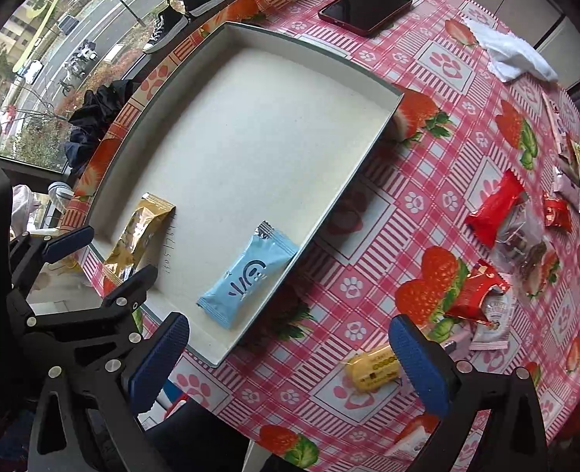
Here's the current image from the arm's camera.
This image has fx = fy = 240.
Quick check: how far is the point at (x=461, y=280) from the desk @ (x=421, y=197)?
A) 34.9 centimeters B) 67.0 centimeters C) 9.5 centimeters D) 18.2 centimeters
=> C) 9.5 centimeters
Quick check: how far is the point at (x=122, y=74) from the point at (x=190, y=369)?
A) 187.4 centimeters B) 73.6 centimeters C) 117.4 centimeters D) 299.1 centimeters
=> C) 117.4 centimeters
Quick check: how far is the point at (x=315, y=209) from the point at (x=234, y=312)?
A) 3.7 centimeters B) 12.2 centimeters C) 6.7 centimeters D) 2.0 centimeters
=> B) 12.2 centimeters
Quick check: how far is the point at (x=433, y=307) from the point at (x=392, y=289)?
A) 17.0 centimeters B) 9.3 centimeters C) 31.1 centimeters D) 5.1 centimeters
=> D) 5.1 centimeters
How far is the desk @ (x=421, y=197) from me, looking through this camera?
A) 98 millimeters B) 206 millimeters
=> B) 206 millimeters
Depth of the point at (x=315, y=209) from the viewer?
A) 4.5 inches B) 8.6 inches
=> B) 8.6 inches
